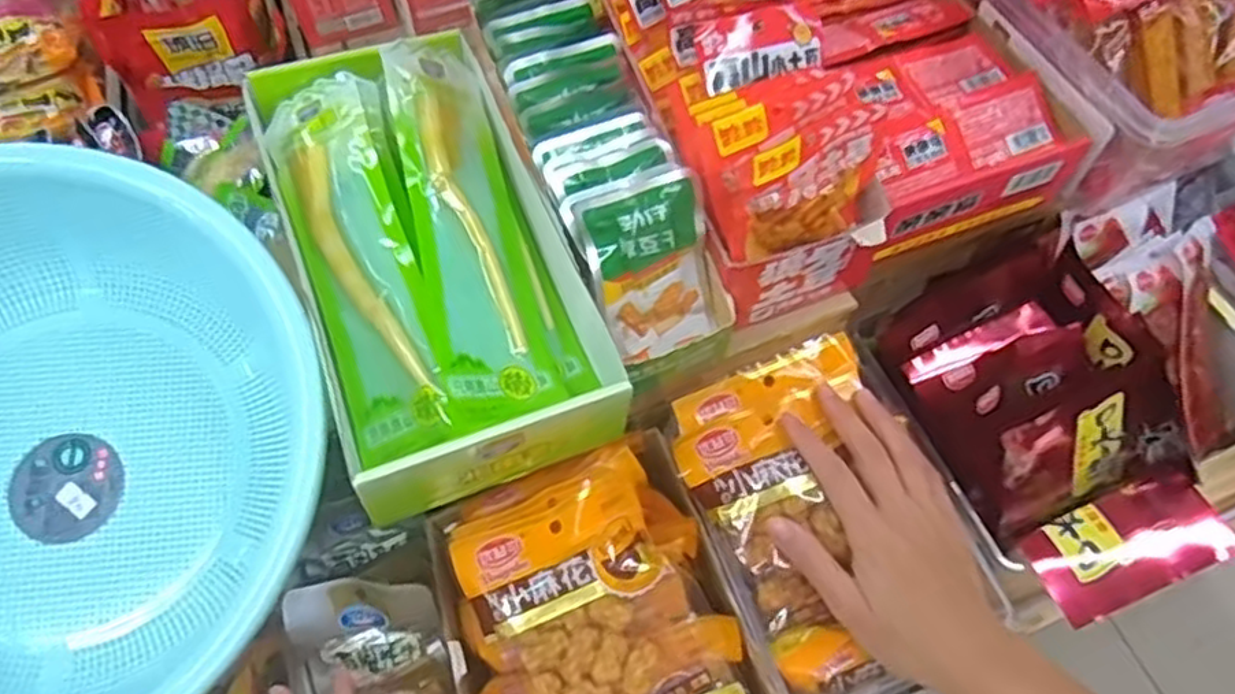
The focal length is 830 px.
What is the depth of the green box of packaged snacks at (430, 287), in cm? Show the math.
Endpoints: (352, 52), (509, 482)
True size ≈ 27.4 cm
Size in pixels = √((509 - 352)² + (482 - 52)²) = 458 px
Distance = focal length · true size / size in pixels = 830 · 27.4 / 458 = 49.7 cm
